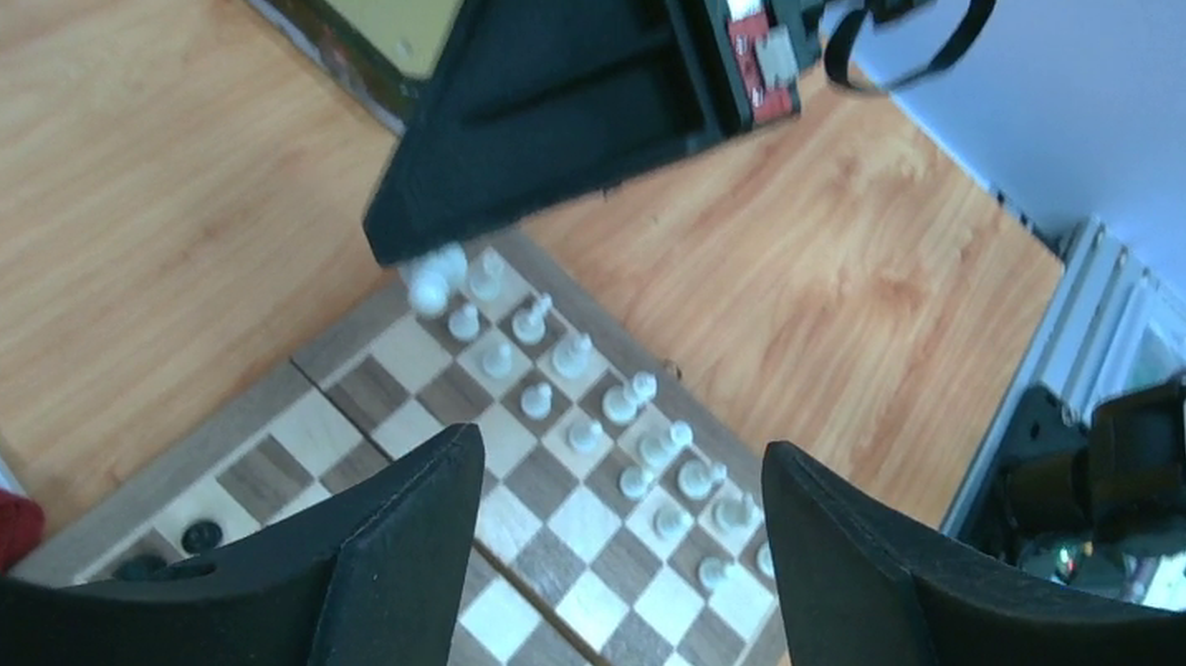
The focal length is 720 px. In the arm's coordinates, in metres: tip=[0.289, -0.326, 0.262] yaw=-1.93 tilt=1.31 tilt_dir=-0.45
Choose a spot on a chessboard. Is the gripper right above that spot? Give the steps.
Chessboard: at (627, 551)
Spot straight below the gripper: (464, 578)
Error right in the picture ≈ 0.079 m
Error up in the picture ≈ 0.016 m
Picture right, in the arm's axes = (cos(yaw), sin(yaw)) = (cos(-1.93), sin(-1.93)) = (-0.352, -0.936)
Picture up, in the arm's axes = (-sin(yaw), cos(yaw)) = (0.936, -0.352)
Move = error right * picture right + error up * picture up = 0.079 * (-0.352, -0.936) + 0.016 * (0.936, -0.352) = (-0.013, -0.080) m
Goal = tip + move = (0.289, -0.326) + (-0.013, -0.080) = (0.276, -0.406) m
Distance to move = sqrt((-0.013)^2 + (-0.080)^2) = 0.081 m
Lined up (within 0.02 m)? 0.081 >= 0.02, so no
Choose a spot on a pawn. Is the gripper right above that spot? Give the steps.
Pawn: at (530, 319)
Spot straight below the gripper: (464, 578)
Error right in the picture ≈ 0.014 m
Error up in the picture ≈ 0.127 m
Picture right, in the arm's axes = (cos(yaw), sin(yaw)) = (cos(-1.93), sin(-1.93)) = (-0.352, -0.936)
Picture up, in the arm's axes = (-sin(yaw), cos(yaw)) = (0.936, -0.352)
Move = error right * picture right + error up * picture up = 0.014 * (-0.352, -0.936) + 0.127 * (0.936, -0.352) = (0.114, -0.058) m
Goal = tip + move = (0.289, -0.326) + (0.114, -0.058) = (0.403, -0.384) m
Distance to move = sqrt(0.114^2 + (-0.058)^2) = 0.128 m
Lined up (within 0.02 m)? 0.128 >= 0.02, so no
